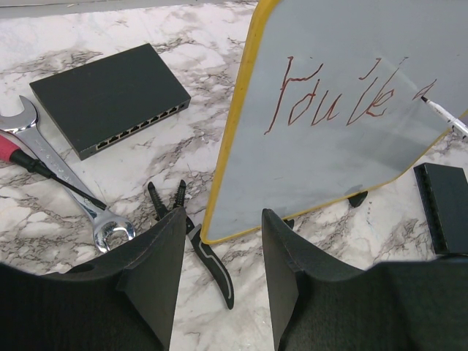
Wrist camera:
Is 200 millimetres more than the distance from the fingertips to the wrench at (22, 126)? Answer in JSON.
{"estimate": false}

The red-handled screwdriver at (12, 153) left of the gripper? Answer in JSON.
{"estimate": true}

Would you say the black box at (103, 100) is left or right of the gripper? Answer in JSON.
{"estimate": "left"}

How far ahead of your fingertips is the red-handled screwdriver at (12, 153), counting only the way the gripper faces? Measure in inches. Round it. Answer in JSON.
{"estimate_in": 5}

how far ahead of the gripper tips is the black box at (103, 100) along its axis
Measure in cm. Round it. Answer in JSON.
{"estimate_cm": 21}

